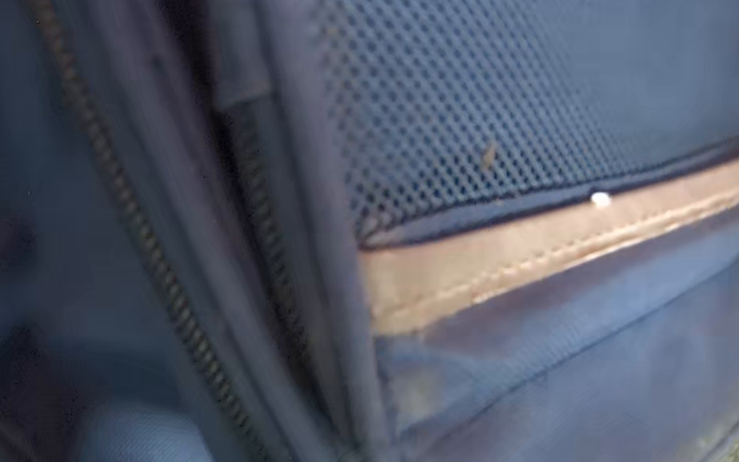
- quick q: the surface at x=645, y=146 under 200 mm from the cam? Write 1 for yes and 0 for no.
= 1
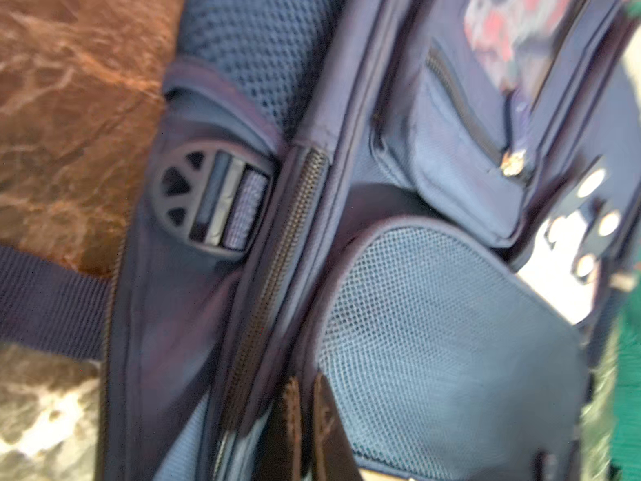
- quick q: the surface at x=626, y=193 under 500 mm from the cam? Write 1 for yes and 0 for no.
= 1
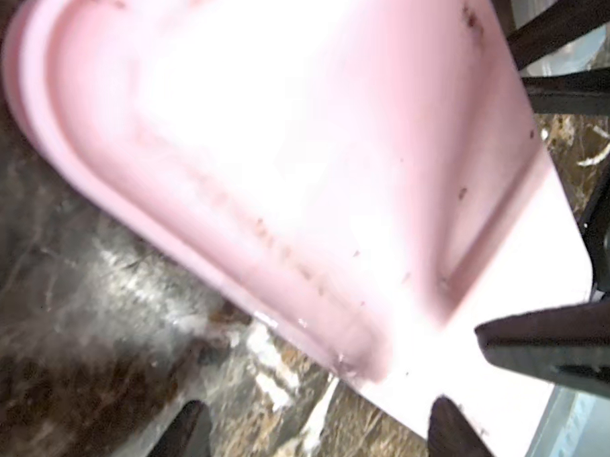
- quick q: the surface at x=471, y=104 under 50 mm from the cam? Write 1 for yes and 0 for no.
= 0
